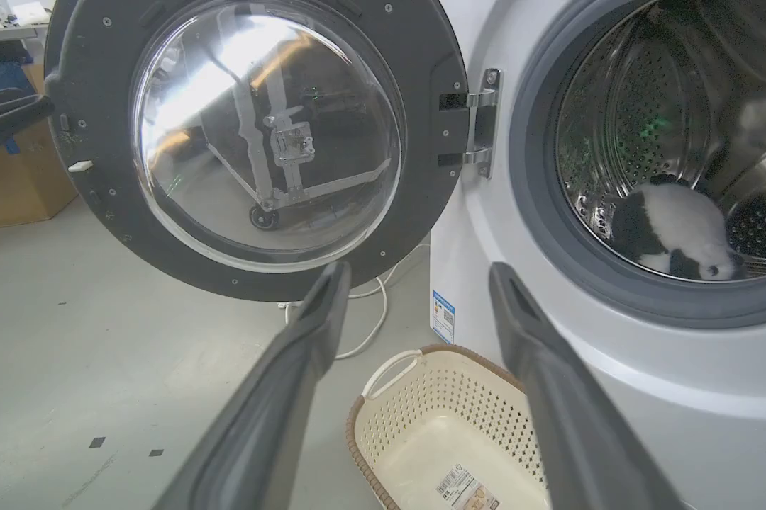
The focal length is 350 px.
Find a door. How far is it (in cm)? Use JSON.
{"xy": [425, 91], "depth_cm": 40.7}
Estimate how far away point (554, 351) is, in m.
0.075
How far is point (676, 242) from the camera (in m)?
0.494
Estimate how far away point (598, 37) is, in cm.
34.3
